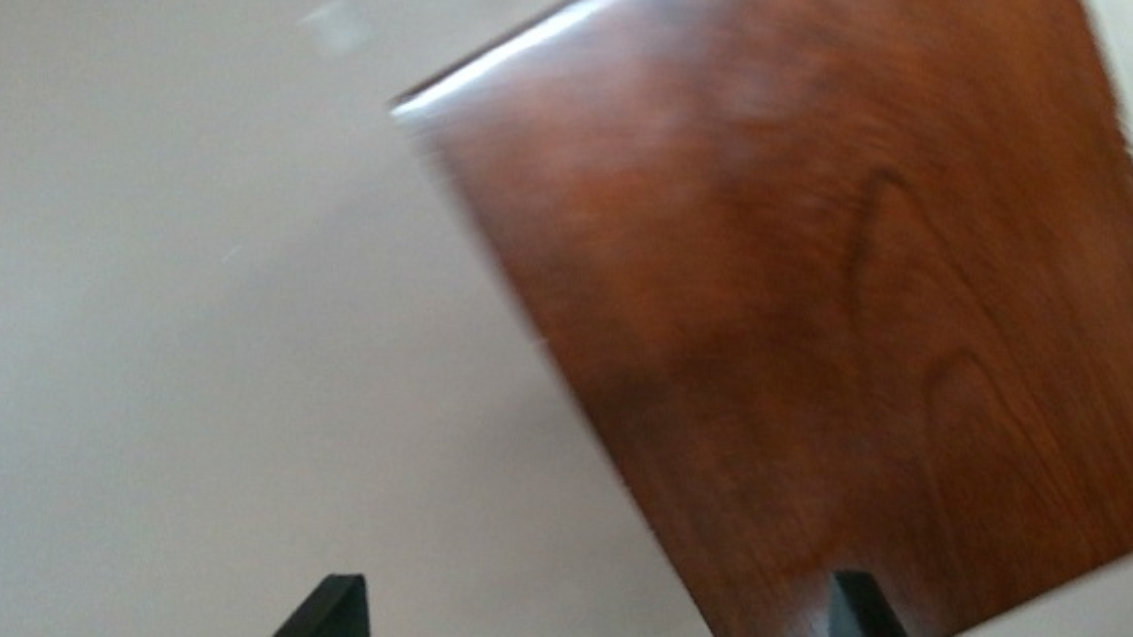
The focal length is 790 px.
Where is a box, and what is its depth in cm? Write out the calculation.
Location: (847, 295)
Edge pixels: (578, 408), (1123, 136)
Size in the image = √((1123 - 578)² + (408 - 136)²) = 609 px
Real size ≈ 25.2 cm
Depth = focal length × real size / size in the image = 790 × 25.2 / 609 = 32.7 cm
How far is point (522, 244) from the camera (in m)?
0.323
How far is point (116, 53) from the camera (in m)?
0.493
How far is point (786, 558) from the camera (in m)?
0.369
